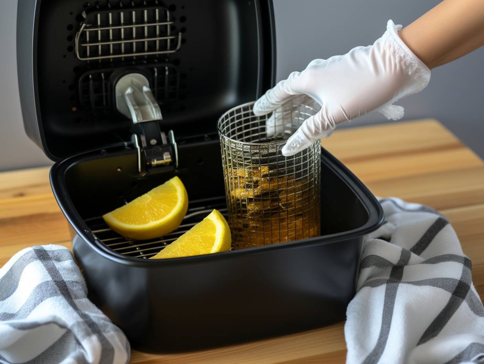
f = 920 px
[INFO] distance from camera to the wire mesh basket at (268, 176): 91.5 centimeters
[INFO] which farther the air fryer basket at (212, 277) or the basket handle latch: the basket handle latch
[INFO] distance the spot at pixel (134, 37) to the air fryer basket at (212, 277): 30.9 centimeters
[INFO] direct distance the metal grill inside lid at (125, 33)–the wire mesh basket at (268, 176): 22.6 centimeters
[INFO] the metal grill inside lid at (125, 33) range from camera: 98.4 centimeters
